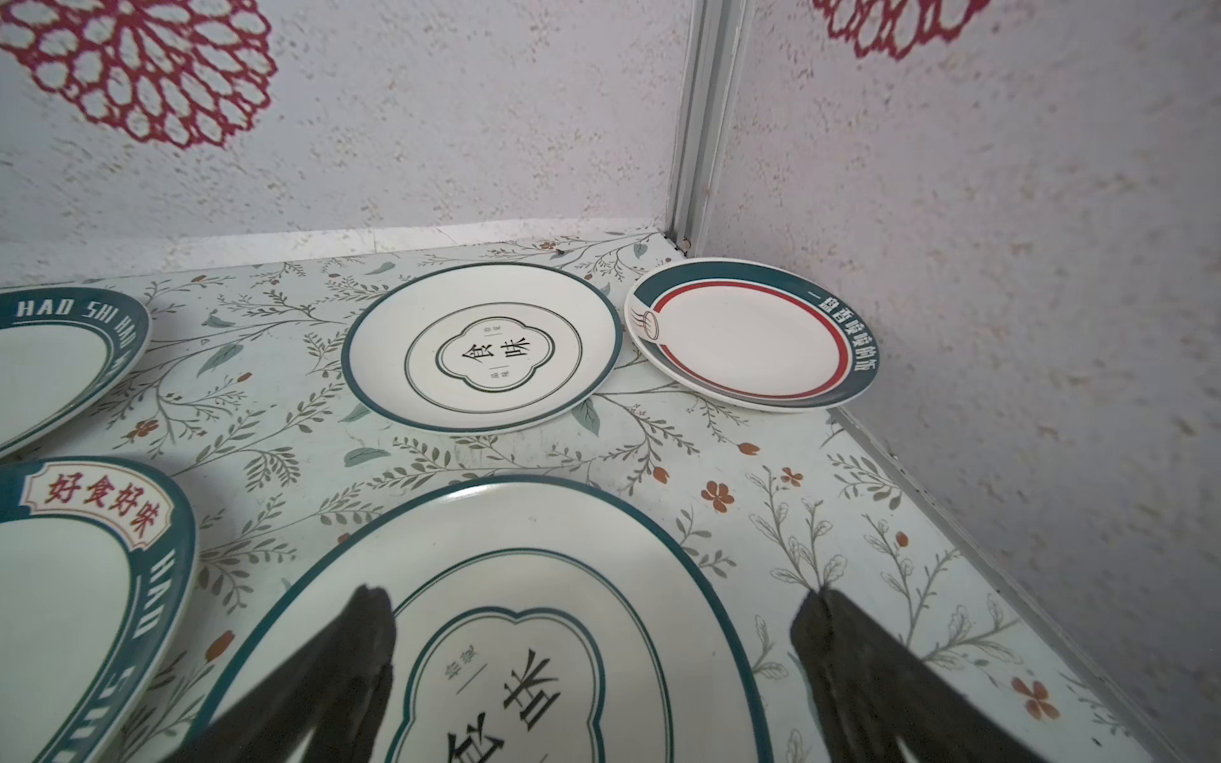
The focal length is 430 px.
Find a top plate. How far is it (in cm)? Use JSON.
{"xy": [744, 332], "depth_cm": 32.6}
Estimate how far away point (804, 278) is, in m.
0.36
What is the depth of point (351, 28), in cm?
34.5
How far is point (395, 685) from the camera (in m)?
0.15
